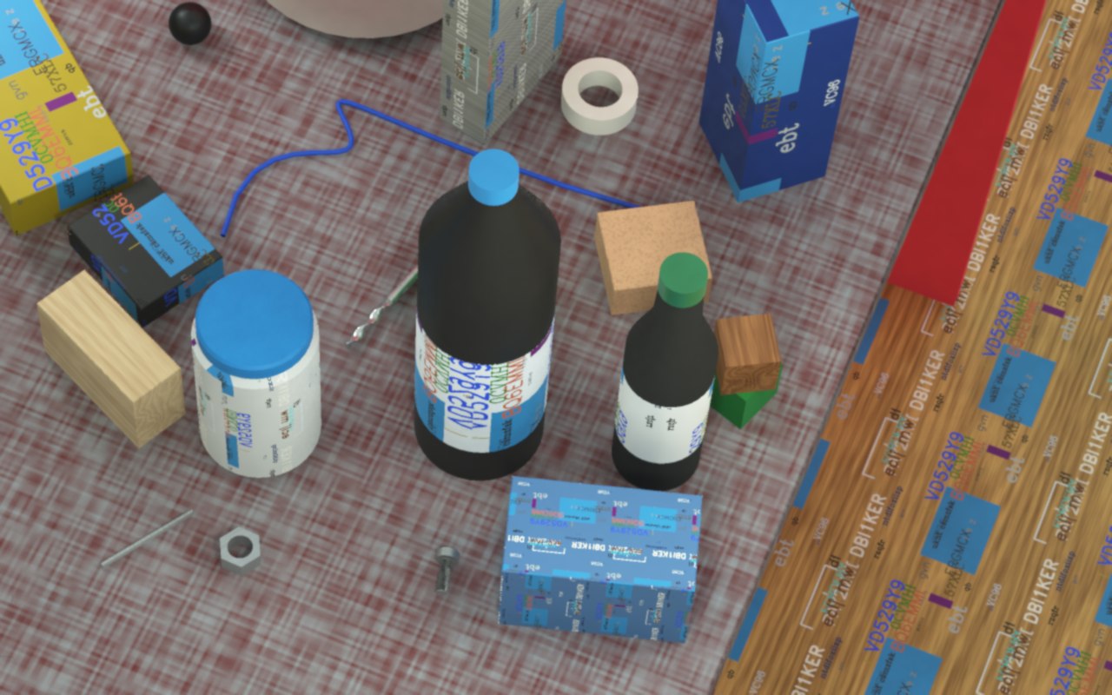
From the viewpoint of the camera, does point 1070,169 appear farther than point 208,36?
Yes

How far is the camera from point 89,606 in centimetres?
214.2

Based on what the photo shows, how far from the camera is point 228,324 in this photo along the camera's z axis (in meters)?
2.09

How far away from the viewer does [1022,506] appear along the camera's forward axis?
3.12 m

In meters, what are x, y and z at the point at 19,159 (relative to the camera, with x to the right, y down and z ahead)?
(-0.369, -0.130, 2.265)

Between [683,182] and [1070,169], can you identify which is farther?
[1070,169]

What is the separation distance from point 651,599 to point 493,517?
0.14 meters

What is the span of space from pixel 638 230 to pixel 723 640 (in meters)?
0.30

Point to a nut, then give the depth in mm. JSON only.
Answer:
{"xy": [237, 539], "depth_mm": 2164}

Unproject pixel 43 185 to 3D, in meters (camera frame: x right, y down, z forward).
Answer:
(-0.351, -0.111, 2.255)

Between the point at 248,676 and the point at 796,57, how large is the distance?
545 mm

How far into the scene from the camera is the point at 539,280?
2.01 m

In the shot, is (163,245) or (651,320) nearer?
(651,320)

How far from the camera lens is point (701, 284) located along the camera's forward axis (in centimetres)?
201.8

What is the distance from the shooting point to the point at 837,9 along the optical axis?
2.18 meters

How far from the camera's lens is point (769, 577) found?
3068 mm

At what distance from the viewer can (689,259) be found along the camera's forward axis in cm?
202.7

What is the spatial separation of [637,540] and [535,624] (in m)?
0.10
